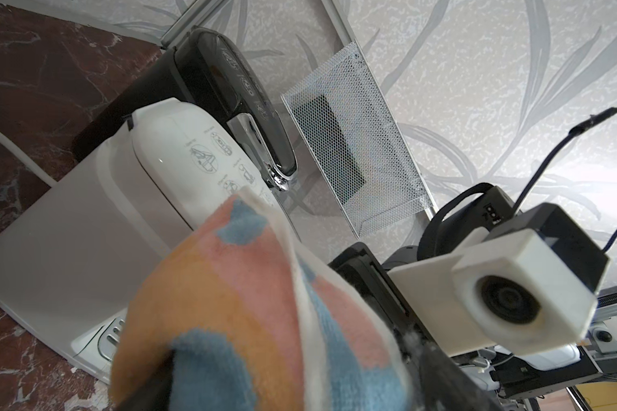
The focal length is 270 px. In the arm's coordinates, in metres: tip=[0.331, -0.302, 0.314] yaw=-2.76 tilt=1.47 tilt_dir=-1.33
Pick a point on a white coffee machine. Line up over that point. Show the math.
White coffee machine: pixel (172, 149)
Spot straight below the gripper: below the image
Offset right in the image ≈ -0.066 m
Offset up in the image ≈ 0.122 m
Image right, in the arm's axes = (cos(yaw), sin(yaw)) = (cos(-2.76), sin(-2.76)) = (-0.928, -0.372)
Image up, in the arm's axes = (-sin(yaw), cos(yaw)) = (0.372, -0.928)
Move = offset right × image right + offset up × image up = -0.066 × (-0.928, -0.372) + 0.122 × (0.372, -0.928) = (0.107, -0.089) m
Goal = tip + move = (0.331, -0.302) + (0.107, -0.089) = (0.438, -0.391) m
Distance to move = √(0.107² + (-0.089)²) = 0.139 m
Already lined up (within 0.02 m)? 0.139 ≥ 0.02, so no
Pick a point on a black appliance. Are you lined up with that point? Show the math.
Black appliance: pixel (214, 61)
Spot straight below the gripper: below the image
Offset right in the image ≈ -0.089 m
Offset up in the image ≈ 0.283 m
Image right, in the arm's axes = (cos(yaw), sin(yaw)) = (cos(-2.76), sin(-2.76)) = (-0.928, -0.372)
Image up, in the arm's axes = (-sin(yaw), cos(yaw)) = (0.372, -0.928)
Move = offset right × image right + offset up × image up = -0.089 × (-0.928, -0.372) + 0.283 × (0.372, -0.928) = (0.188, -0.230) m
Goal = tip + move = (0.331, -0.302) + (0.188, -0.230) = (0.519, -0.532) m
Distance to move = √(0.188² + (-0.230)²) = 0.297 m
Lined up (within 0.02 m)? 0.297 ≥ 0.02, so no
